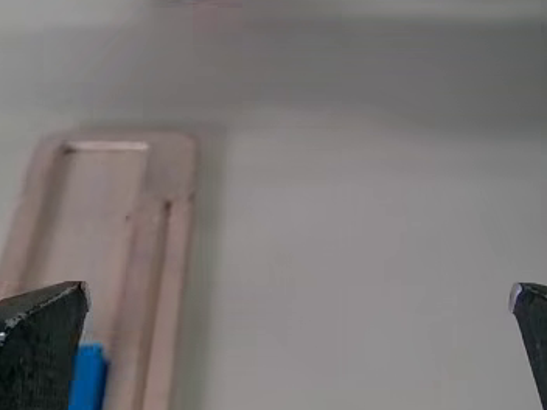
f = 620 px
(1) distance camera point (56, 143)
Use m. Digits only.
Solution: 0.225
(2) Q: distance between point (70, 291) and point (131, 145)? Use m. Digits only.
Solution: 0.137
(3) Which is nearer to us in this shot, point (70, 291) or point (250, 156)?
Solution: point (70, 291)
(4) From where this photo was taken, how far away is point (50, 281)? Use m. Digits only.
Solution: 0.191
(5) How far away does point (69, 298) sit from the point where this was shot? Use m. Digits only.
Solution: 0.092
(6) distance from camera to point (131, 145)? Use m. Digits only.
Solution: 0.224
